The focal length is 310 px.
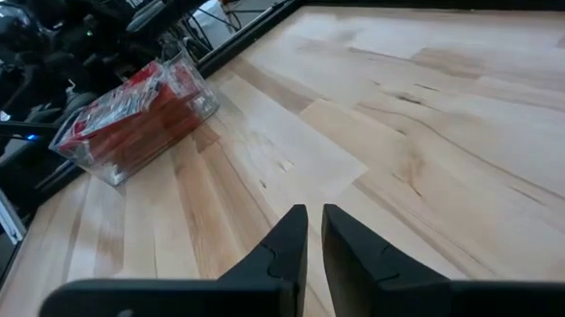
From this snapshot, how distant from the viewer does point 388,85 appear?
330 millimetres

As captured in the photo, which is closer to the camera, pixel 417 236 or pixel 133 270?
pixel 417 236

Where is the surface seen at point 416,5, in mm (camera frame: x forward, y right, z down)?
(425, 183, -209)

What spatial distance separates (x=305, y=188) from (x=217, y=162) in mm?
149

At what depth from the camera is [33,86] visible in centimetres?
46.5

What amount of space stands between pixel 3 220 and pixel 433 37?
70.1 centimetres

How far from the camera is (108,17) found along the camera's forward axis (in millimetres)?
556

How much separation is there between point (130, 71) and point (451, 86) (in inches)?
22.47

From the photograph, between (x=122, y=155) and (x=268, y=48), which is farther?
(x=268, y=48)

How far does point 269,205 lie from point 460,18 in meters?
0.30

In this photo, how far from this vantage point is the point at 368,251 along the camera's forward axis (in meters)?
0.07

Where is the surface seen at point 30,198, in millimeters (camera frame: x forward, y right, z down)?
(594, -489, 78)

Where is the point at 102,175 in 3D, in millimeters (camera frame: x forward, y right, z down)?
(476, -278, 27)

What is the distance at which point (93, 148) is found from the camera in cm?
45.1

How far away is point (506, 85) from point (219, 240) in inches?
11.06

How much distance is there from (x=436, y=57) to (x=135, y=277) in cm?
38.3

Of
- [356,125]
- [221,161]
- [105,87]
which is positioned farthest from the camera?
[105,87]

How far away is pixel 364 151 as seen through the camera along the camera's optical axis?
0.28 meters

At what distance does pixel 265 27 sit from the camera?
0.67 meters

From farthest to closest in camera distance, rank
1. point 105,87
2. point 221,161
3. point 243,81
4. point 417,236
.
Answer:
point 105,87, point 243,81, point 221,161, point 417,236

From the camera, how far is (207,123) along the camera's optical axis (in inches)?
19.15

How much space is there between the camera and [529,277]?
15.7 cm

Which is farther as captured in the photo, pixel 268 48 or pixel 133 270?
pixel 268 48
